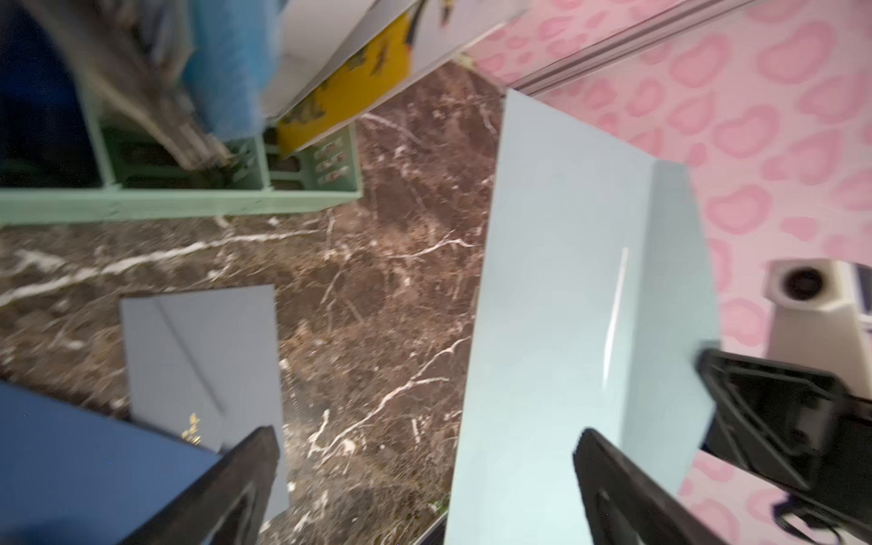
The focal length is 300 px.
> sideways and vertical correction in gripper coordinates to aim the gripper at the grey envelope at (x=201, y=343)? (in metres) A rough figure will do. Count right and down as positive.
-0.19, 0.08
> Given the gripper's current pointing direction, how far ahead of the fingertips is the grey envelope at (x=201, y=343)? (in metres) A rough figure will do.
0.15
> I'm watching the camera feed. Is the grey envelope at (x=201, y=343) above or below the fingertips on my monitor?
above
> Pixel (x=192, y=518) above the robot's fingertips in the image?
no
